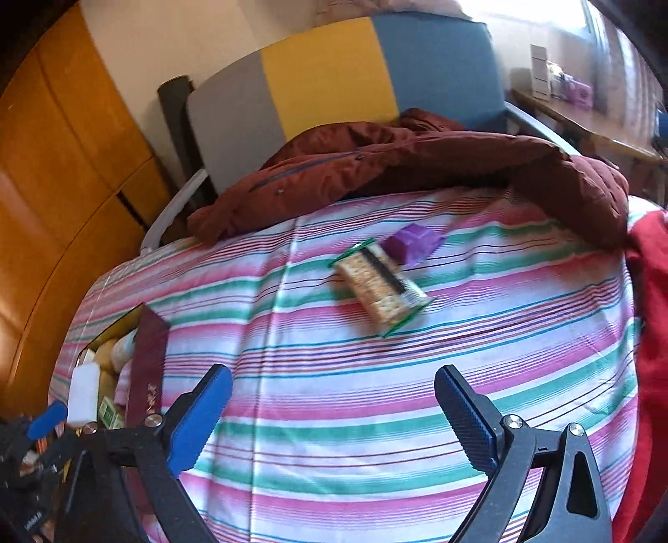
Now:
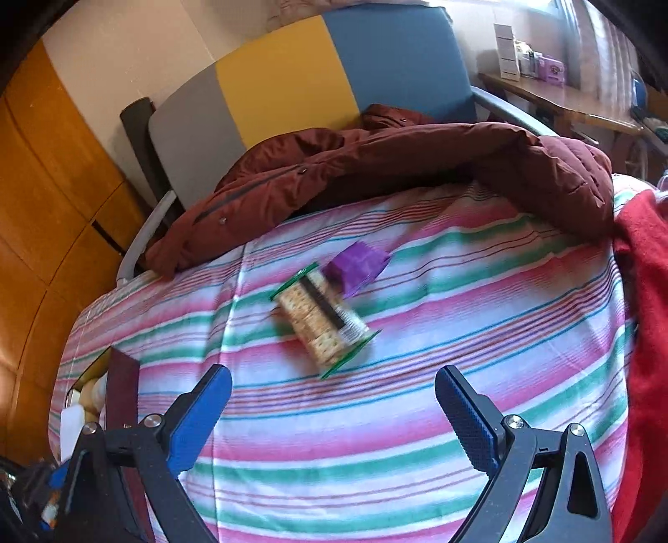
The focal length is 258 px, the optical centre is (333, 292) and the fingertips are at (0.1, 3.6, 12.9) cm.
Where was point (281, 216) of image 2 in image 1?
[336, 196]
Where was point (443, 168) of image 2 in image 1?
[484, 172]
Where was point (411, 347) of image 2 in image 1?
[461, 316]
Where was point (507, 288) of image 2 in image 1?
[538, 277]
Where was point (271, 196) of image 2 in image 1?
[328, 176]
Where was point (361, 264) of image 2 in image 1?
[421, 240]
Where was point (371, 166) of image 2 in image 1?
[425, 161]
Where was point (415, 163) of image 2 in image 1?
[463, 163]
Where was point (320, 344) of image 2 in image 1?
[383, 306]
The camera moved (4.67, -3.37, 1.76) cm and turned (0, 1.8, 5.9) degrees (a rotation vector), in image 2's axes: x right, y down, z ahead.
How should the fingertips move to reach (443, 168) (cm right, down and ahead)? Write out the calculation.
In image 1: (484, 172)
Lens distortion: too large to triangulate
Estimated depth ~ 25.0 cm
Right of the camera ~ 12.6 cm
Down from the camera ~ -14.2 cm
From the fingertips = (right, down, depth) - fingertips = (12.6, -14.2, 25.0) - (0.1, 3.6, 12.9) = (12.5, -17.8, 12.1) cm
Between the fingers? no
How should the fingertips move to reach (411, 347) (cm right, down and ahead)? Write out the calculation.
In image 1: (461, 316)
Lens distortion: small
Without the rotation = (461, 316) rotated by (0, -1.8, -5.9) degrees = (453, 303)
Shift in y = 303 - 347 = -44 px
Pixels from centre = 303 - 292 = 11 px
Depth = (focal length * move down - pixels from centre * move ahead) / shift = (258 * (-3.37) - 11 * 1.76) / (-44) = (-869.46 - 19.36) / (-44) = -888.82 / (-44) = 20.2 cm
Right of the camera ~ 6.4 cm
Down from the camera ~ 4.5 cm
From the fingertips = (right, down, depth) - fingertips = (6.4, 4.5, 20.2) - (0.1, 3.6, 12.9) = (6.3, 0.9, 7.3) cm
Between the fingers? no
